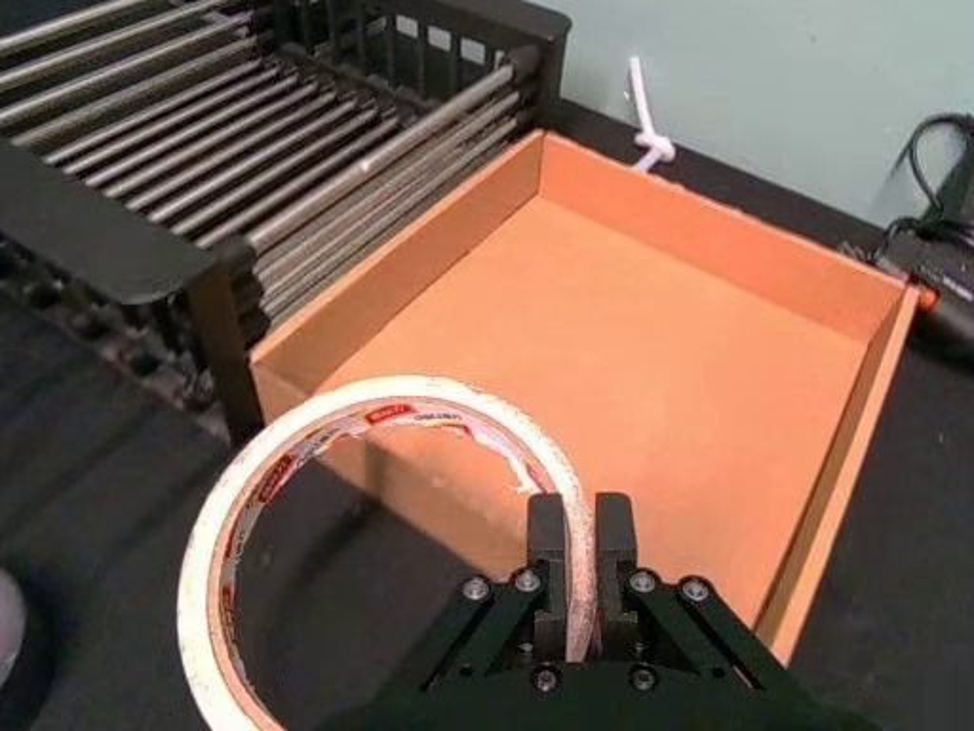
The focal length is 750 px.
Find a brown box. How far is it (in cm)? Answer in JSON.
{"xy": [706, 358], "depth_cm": 33.8}
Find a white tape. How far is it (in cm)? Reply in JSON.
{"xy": [398, 402], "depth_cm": 18.9}
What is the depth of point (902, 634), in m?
0.25
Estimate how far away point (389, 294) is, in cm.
32.6
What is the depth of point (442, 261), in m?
0.36
